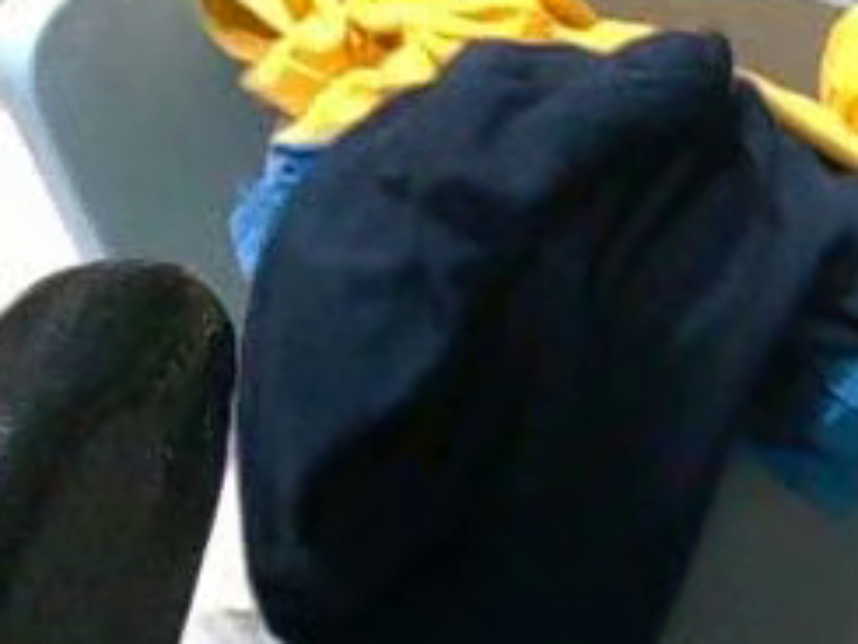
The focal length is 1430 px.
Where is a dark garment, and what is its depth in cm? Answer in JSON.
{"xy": [537, 288], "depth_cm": 37.8}
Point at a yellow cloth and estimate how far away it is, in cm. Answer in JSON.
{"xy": [341, 15], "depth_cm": 53.3}
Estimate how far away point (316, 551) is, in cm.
35.9
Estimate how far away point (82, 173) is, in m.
0.543
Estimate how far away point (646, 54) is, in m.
0.412
